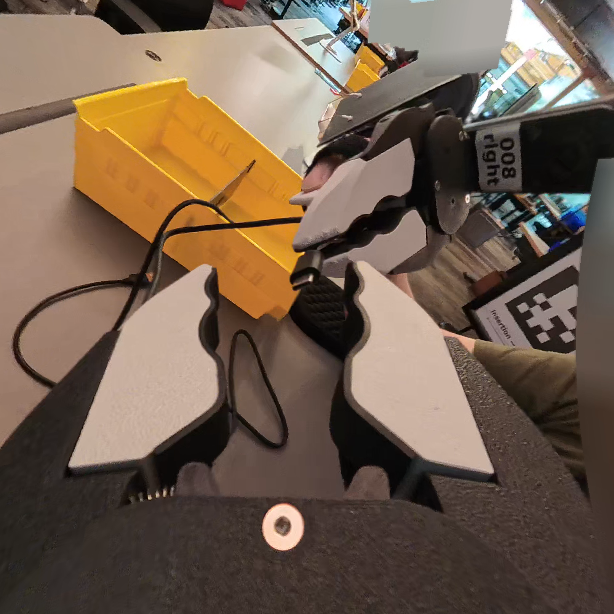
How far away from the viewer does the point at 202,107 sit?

45.9 cm.

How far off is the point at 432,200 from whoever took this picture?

20.6 cm.

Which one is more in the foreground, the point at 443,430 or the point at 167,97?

The point at 443,430.

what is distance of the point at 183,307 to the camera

9.8 cm.

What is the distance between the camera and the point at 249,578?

4.6 cm.

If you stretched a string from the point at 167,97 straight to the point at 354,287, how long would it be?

46.7 cm.

